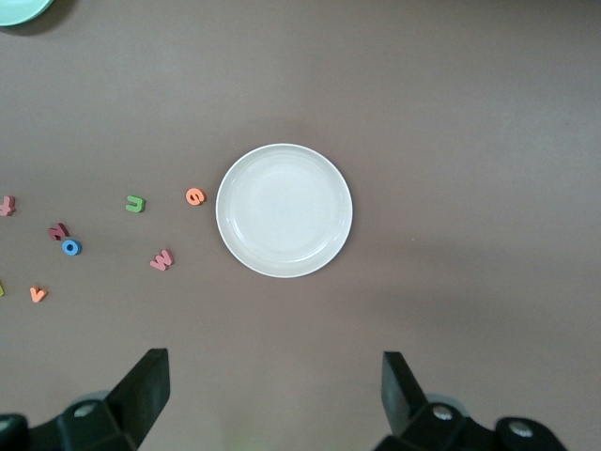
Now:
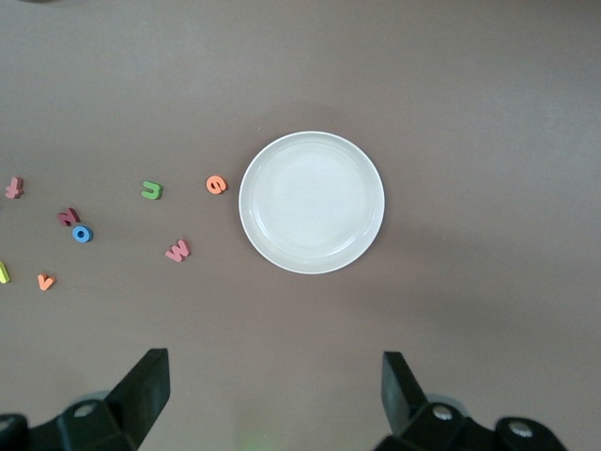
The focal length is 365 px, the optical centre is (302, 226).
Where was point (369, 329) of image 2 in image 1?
[346, 329]
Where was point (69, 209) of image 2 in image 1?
[59, 224]
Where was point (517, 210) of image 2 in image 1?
[479, 211]
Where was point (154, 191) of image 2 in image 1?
[137, 204]
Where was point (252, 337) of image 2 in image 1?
[235, 341]
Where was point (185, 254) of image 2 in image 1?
[168, 263]
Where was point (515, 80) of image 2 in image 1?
[468, 90]
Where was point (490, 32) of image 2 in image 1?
[442, 47]
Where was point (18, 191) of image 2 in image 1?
[10, 208]
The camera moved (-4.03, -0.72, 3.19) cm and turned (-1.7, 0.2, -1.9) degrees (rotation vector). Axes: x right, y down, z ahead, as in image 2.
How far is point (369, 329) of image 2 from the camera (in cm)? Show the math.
Match in image 1: (346, 329)
Lens distortion: small
With the camera's turn undone = (346, 329) rotated by (1.7, -0.2, 1.9) degrees = (341, 319)
Disparity in x = 341 - 369 = -28 px
Pixels from centre = 341 - 302 = 39 px
Depth = (focal length * move right - pixels from centre * move ahead) / disparity = (365 * (-4.03) - 39 * 3.19) / (-28) = (-1470.95 - 124.41) / (-28) = -1595.36 / (-28) = 57.0 cm
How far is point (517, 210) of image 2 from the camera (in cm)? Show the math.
Match in image 1: (479, 211)
Lens distortion: small
With the camera's turn undone = (479, 211) rotated by (1.7, -0.2, 1.9) degrees = (478, 206)
Disparity in x = 478 - 517 = -39 px
Pixels from centre = 478 - 302 = 176 px
Depth = (focal length * move right - pixels from centre * move ahead) / disparity = (365 * (-4.03) - 176 * 3.19) / (-39) = (-1470.95 - 561.44) / (-39) = -2032.39 / (-39) = 52.1 cm
